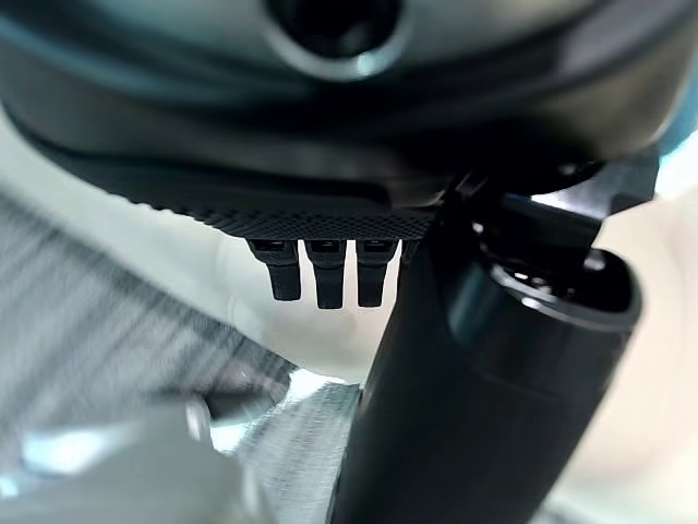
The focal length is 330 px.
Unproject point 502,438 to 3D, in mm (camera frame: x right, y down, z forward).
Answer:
(29, 35, 71)

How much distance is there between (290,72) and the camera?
0.158 ft

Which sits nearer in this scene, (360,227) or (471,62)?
(471,62)

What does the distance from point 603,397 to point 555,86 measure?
0.06 metres

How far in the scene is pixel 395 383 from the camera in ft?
0.28

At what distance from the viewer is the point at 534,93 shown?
51 mm

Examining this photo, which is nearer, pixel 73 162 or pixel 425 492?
pixel 73 162

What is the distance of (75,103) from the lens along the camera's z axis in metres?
0.05

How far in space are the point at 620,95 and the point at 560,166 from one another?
1.3 centimetres

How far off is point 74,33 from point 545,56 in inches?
2.54

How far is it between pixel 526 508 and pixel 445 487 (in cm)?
2.0

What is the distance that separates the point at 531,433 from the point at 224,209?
0.08 metres

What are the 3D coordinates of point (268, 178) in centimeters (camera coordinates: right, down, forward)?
(-1.8, -1.8, 6.2)

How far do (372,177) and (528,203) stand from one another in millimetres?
29

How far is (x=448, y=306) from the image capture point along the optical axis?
6.9 cm

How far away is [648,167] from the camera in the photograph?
62mm

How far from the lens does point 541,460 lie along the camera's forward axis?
0.07 meters

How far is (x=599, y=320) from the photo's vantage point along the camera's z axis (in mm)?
57

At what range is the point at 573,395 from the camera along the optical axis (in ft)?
0.21

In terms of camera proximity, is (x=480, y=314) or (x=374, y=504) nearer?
(x=480, y=314)

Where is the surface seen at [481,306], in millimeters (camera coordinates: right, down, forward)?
(22, 6, 63)
